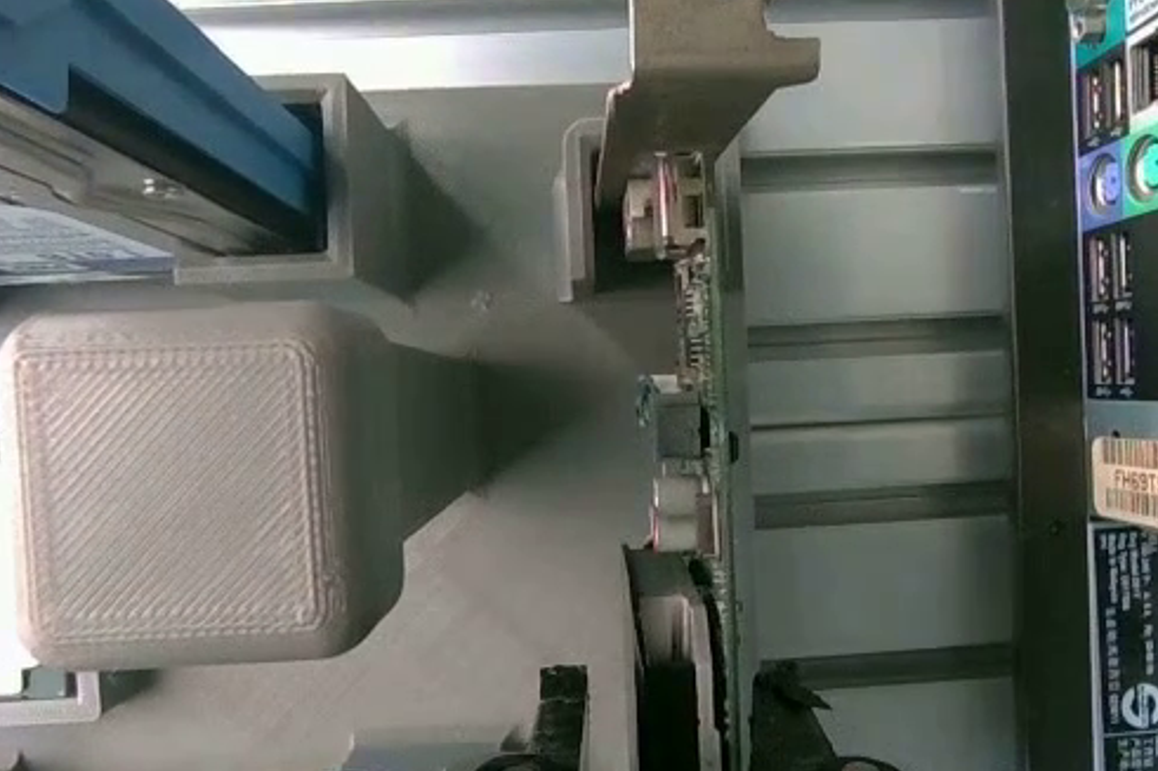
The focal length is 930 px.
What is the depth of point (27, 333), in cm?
7.1
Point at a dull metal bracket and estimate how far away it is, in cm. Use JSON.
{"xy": [711, 62], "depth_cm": 9.2}
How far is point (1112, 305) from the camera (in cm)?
19.2
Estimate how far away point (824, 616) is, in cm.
22.2
